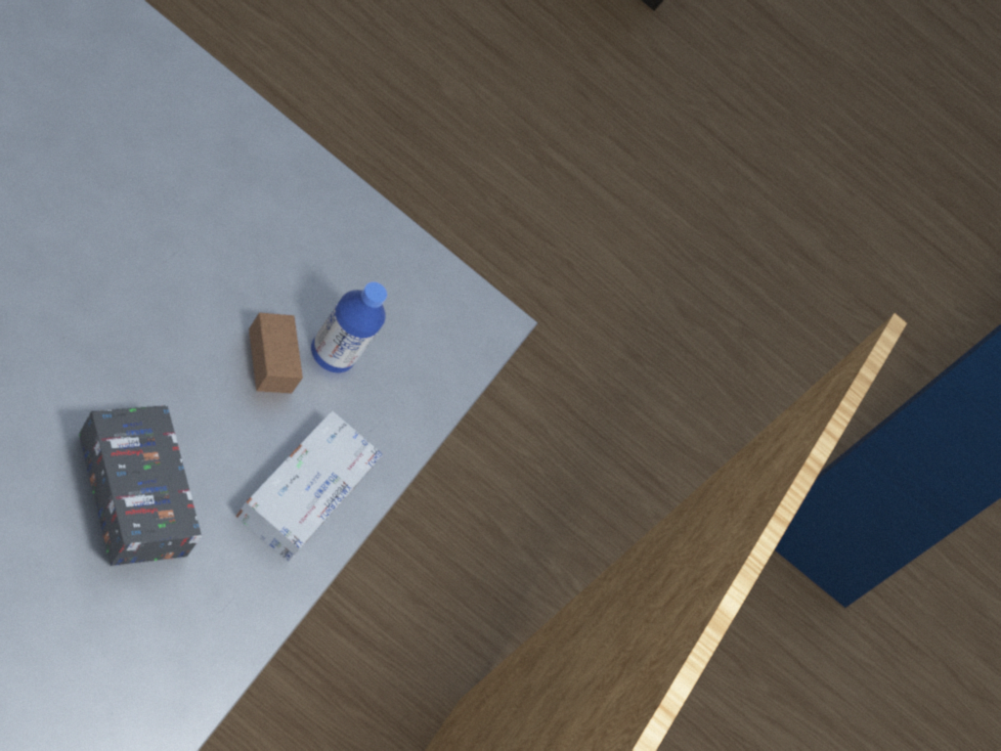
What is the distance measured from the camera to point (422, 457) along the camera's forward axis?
2565 mm

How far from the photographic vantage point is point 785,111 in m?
4.65

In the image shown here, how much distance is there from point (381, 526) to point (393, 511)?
4.2cm

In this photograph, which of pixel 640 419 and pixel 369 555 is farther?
pixel 640 419

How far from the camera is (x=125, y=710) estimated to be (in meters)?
2.22

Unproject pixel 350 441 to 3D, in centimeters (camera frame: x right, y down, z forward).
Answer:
(-19.0, 8.4, 247.7)

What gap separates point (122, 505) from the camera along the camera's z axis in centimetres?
227.6

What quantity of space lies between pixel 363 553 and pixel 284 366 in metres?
1.12

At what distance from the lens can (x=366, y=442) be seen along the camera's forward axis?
8.158 feet

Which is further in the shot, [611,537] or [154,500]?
[611,537]

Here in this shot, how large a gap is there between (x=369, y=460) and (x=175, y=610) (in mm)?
324

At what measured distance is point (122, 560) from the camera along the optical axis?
7.529 feet

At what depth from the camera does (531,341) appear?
396.8 centimetres

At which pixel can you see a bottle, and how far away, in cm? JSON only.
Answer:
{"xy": [350, 328], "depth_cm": 248.7}

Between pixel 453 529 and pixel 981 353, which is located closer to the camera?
pixel 981 353

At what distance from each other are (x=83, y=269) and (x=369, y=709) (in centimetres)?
120.3

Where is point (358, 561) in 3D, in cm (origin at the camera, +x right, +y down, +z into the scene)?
(-25.7, 33.7, 354.2)

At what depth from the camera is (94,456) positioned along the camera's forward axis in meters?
2.32
